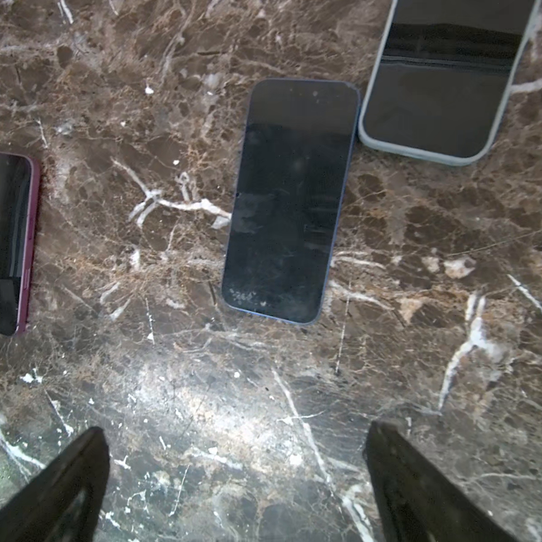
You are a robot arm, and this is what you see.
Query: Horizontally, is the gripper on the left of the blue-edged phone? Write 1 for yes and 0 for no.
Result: 1
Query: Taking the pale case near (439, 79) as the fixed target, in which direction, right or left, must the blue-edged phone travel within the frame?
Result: Right.
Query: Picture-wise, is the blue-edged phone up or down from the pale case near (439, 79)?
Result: Down.
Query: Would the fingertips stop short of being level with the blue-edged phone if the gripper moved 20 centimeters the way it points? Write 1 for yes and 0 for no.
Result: 0
